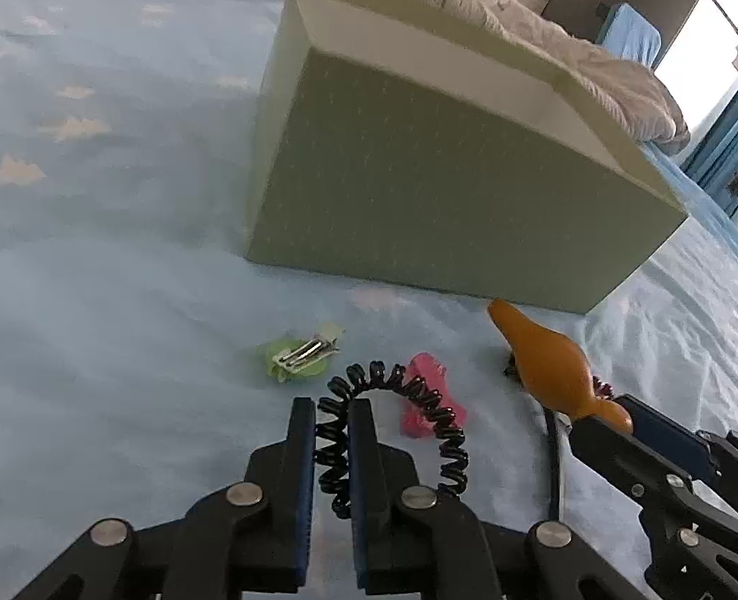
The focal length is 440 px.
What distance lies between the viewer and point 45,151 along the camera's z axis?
185 millimetres

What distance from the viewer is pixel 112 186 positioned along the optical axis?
18.9cm

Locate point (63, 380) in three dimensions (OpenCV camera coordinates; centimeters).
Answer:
(-10.7, 2.9, 12.5)

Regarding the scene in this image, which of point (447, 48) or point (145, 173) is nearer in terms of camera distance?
point (145, 173)

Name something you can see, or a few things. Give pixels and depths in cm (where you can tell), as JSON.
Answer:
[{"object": "black spiral hair tie", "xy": [423, 407]}, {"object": "green clip", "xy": [298, 356], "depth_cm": 16.1}]

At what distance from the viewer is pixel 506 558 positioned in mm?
67

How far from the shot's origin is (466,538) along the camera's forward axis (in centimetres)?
6.8

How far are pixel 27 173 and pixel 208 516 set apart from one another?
21.0 centimetres

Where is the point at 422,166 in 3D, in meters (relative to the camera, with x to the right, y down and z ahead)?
(0.021, -0.052, 0.164)

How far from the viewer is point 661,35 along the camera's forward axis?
1314 millimetres

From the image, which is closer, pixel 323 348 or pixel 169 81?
pixel 323 348

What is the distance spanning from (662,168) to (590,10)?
1278 millimetres

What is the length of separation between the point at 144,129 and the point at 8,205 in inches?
3.86

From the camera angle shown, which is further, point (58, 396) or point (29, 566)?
point (58, 396)

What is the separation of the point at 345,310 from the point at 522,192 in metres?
0.095

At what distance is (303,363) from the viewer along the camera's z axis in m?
0.160

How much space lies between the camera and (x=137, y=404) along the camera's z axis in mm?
134

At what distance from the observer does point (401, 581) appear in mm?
67
